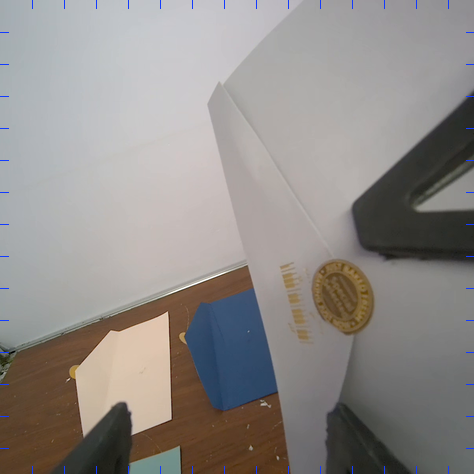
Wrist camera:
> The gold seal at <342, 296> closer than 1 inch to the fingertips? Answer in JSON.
{"estimate": false}
